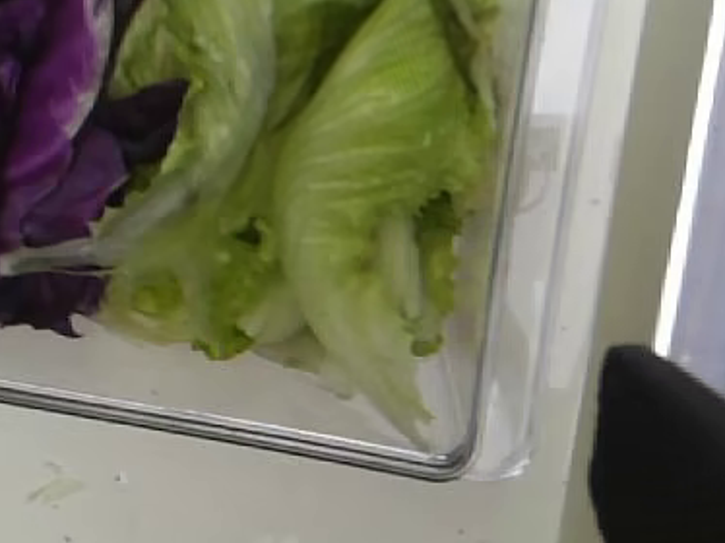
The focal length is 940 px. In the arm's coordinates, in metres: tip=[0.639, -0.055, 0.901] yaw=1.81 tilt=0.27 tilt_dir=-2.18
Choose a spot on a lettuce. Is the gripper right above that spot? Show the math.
Lettuce: pixel (324, 107)
Spot straight below the gripper: (338, 246)
Offset right in the picture ~ -0.002 m
Offset up in the picture ~ 0.029 m
Picture right, in the arm's axes = (cos(yaw), sin(yaw)) = (cos(1.81), sin(1.81)) = (-0.237, 0.972)
Picture up, in the arm's axes = (-sin(yaw), cos(yaw)) = (-0.972, -0.237)
Move = offset right * picture right + offset up * picture up = -0.002 * (-0.237, 0.972) + 0.029 * (-0.972, -0.237) = (-0.028, -0.009) m
Target = tip + move = (0.639, -0.055) + (-0.028, -0.009) = (0.611, -0.064) m
Length of the move = sqrt((-0.028)**2 + (-0.009)**2) = 0.029 m
Lined up (within 0.02 m)? 0.029 >= 0.02, so no
